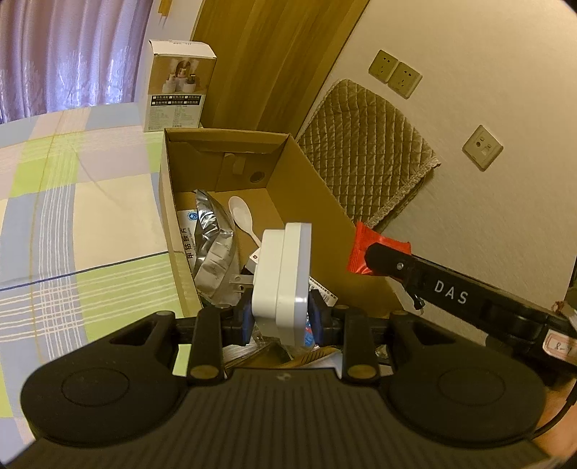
| extra camera distance the open box @ (x=317, y=202) compared to the white plug @ (x=285, y=274) | 269 millimeters |
| closer to camera (point (x=192, y=286) vs the spoon @ (x=242, y=213)) | Point (x=192, y=286) |
| point (x=513, y=284) observed depth | 518 millimeters |
